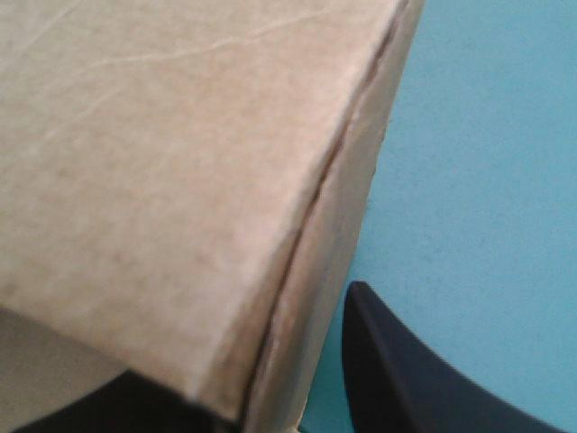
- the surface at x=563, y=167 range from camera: 265mm
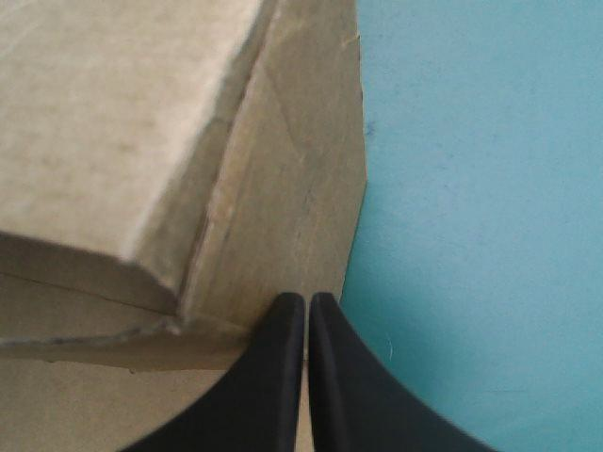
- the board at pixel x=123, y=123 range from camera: 66mm
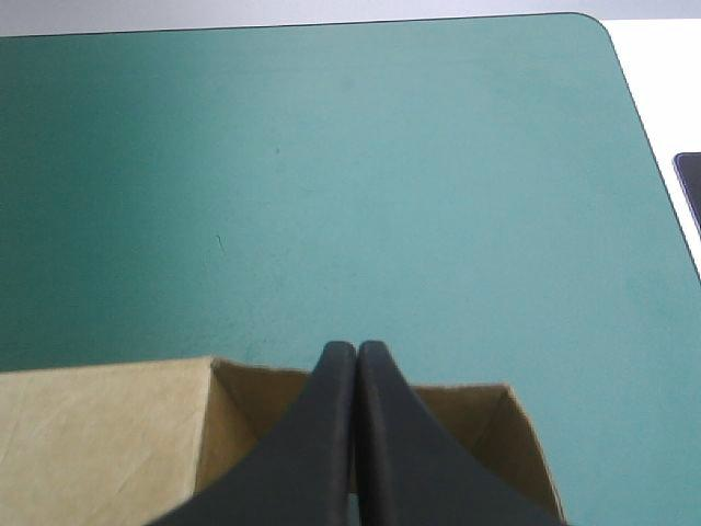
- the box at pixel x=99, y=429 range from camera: 178mm
